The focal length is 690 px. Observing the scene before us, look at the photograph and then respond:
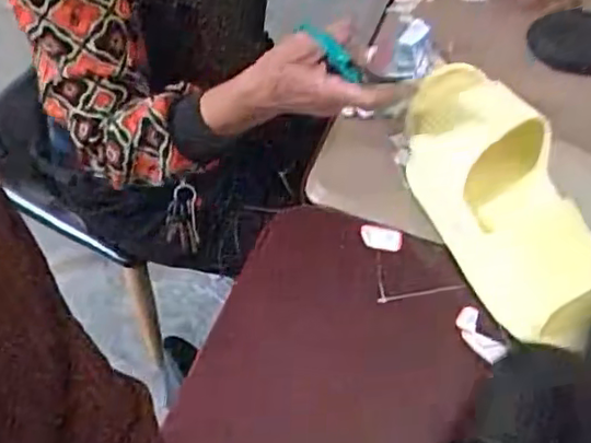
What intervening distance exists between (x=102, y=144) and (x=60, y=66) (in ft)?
0.279

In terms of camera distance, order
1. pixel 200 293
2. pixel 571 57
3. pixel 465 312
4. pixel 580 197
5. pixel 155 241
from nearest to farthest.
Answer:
pixel 465 312 → pixel 580 197 → pixel 571 57 → pixel 155 241 → pixel 200 293

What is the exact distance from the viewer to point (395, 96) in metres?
0.579

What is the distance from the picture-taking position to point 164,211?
0.919 meters

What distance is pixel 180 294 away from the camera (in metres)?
1.421

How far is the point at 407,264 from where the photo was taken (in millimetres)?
629

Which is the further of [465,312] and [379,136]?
[379,136]

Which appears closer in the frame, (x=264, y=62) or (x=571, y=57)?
(x=264, y=62)

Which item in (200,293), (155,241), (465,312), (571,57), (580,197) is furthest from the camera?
(200,293)

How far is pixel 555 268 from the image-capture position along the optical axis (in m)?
0.642

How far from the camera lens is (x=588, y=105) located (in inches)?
32.43

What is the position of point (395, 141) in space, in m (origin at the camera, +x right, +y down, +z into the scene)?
(0.101, -0.080, 0.696)

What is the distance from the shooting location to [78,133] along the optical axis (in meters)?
0.708

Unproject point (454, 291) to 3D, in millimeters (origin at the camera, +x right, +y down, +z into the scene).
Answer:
(141, 62, 611)

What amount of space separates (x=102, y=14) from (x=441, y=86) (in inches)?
13.31

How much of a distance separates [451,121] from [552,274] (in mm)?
172

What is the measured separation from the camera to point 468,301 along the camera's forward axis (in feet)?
1.993

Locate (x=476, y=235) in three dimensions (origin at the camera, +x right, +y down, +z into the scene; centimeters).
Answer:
(17.0, 1.3, 65.0)

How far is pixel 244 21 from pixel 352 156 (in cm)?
51.8

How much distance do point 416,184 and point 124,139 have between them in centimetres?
29.2

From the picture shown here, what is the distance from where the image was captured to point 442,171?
635mm

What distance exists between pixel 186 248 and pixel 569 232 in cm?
51.9

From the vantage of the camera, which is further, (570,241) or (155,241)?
(155,241)
